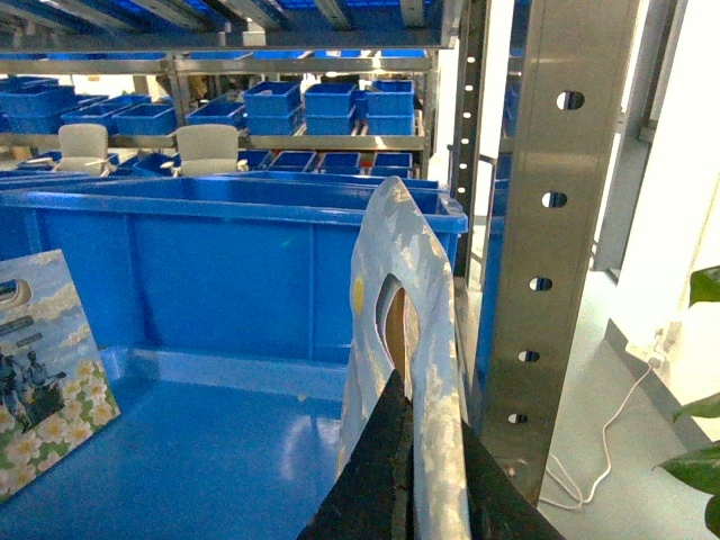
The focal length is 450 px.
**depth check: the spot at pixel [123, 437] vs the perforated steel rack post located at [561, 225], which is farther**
The spot at pixel [123, 437] is the more distant one.

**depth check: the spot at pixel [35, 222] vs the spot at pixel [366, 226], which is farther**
The spot at pixel [35, 222] is the more distant one.

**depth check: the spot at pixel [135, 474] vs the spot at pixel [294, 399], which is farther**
The spot at pixel [294, 399] is the more distant one.

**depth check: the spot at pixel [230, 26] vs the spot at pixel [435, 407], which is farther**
The spot at pixel [230, 26] is the more distant one.

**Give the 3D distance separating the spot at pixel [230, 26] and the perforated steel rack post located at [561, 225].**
They're about 91.2 cm apart.

